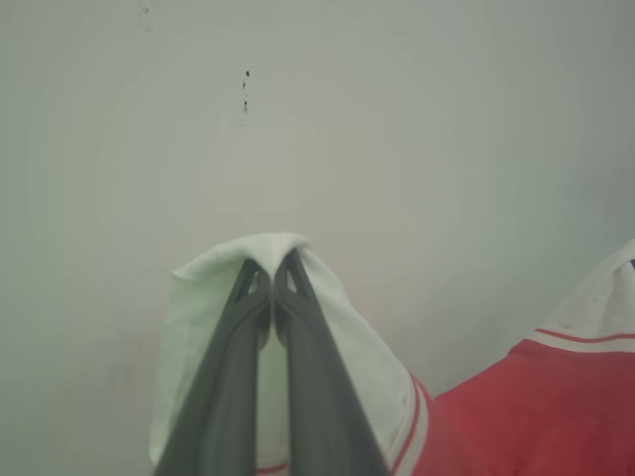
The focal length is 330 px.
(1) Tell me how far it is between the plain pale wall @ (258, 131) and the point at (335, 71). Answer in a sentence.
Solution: Measured point to point, the plain pale wall @ (258, 131) and the point at (335, 71) are 103 mm apart.
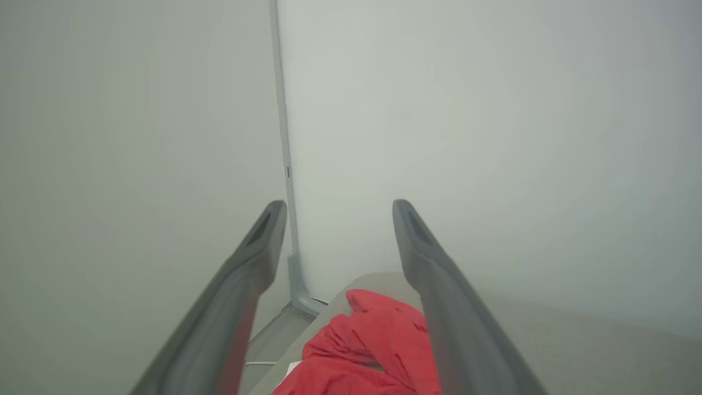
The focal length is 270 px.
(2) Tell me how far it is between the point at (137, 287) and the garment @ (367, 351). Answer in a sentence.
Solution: Measured point to point, the point at (137, 287) and the garment @ (367, 351) are 466 mm apart.
